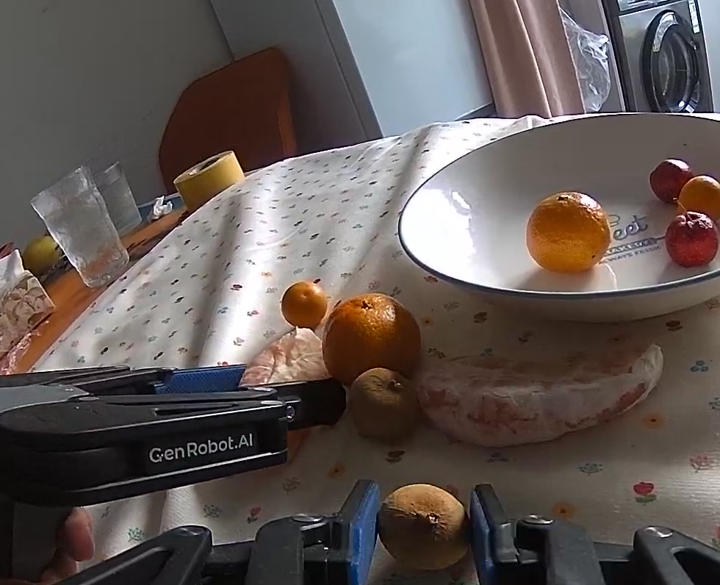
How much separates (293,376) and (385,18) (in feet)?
3.19

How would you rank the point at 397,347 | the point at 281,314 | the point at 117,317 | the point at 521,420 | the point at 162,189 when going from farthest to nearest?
the point at 162,189 > the point at 117,317 > the point at 281,314 > the point at 397,347 > the point at 521,420

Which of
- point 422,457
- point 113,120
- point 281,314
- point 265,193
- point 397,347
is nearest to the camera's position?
point 422,457

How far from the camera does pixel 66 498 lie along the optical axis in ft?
0.39

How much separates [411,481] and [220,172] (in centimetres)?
50.2

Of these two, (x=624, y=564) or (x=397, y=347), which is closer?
(x=624, y=564)

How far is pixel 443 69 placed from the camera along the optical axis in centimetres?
111.2

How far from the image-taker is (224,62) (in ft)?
4.49

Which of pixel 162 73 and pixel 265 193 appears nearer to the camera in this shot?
pixel 265 193

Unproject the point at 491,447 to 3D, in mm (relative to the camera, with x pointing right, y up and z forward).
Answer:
(45, -53, 179)

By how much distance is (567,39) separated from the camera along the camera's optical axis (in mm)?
1162

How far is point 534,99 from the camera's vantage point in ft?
3.86

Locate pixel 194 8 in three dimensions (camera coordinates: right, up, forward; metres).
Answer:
(-0.458, 0.765, 1.282)

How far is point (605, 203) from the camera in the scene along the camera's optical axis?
11.28 inches

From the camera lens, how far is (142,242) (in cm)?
64.6

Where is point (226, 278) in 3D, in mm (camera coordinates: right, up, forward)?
(-91, 11, 366)

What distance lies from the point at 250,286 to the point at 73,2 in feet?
4.07

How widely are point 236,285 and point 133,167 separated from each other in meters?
1.14

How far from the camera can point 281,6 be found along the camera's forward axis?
3.501 ft

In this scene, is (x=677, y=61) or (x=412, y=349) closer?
(x=412, y=349)

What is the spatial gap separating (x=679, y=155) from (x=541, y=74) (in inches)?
40.06

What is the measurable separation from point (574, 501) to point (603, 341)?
3.11 inches

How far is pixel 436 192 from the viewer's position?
0.30m
